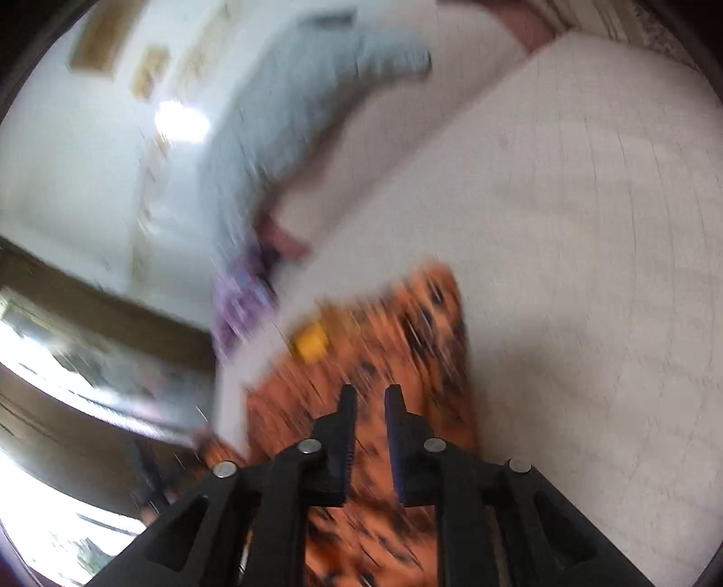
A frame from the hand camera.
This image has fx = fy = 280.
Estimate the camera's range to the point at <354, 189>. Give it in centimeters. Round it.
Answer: 48 centimeters
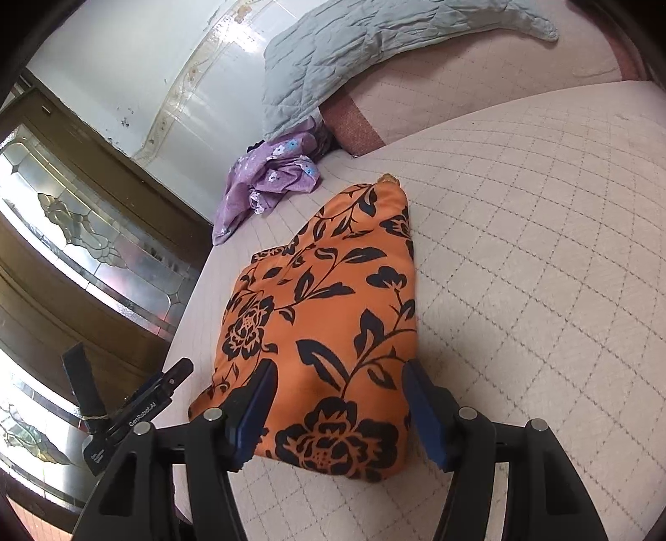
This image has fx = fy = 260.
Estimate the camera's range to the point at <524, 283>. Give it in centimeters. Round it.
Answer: 14 centimeters
